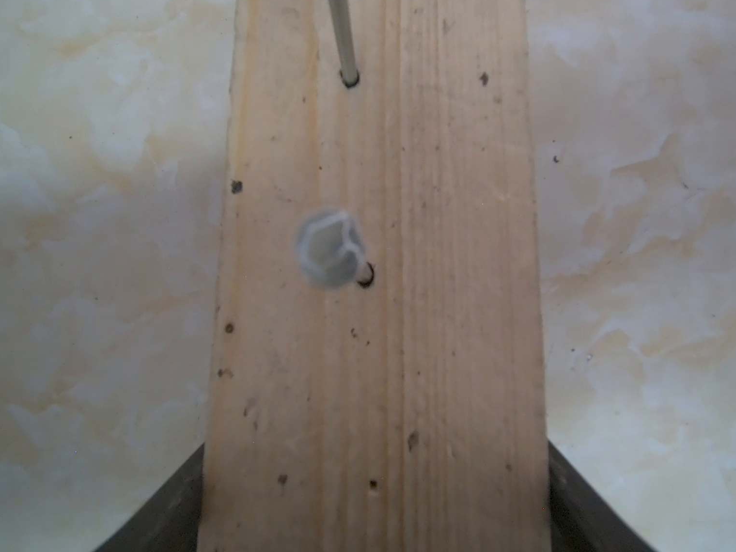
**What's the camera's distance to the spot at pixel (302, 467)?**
6.3 centimeters

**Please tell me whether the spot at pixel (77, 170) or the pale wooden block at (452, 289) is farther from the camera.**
The spot at pixel (77, 170)

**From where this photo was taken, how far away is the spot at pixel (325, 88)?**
8.1 centimeters

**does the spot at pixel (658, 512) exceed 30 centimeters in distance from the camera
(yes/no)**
No

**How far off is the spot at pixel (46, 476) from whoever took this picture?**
11.7 centimeters

